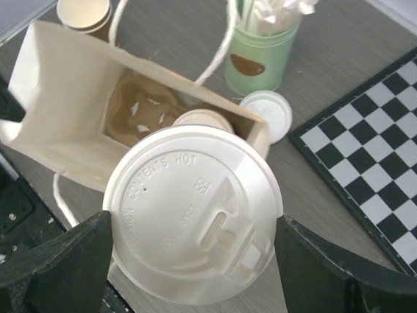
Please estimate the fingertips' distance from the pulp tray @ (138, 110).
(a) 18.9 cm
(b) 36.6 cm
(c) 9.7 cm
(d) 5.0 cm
b
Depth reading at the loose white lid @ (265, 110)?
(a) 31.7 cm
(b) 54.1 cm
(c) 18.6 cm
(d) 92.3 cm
b
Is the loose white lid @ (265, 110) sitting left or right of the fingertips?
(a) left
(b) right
b
